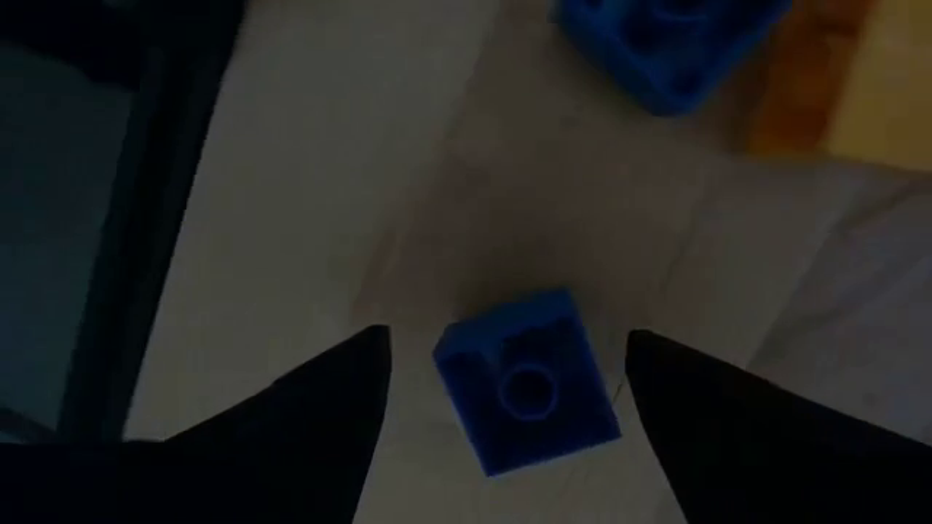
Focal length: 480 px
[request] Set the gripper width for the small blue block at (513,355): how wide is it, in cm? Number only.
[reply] 3
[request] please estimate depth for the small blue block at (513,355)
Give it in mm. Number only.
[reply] 101
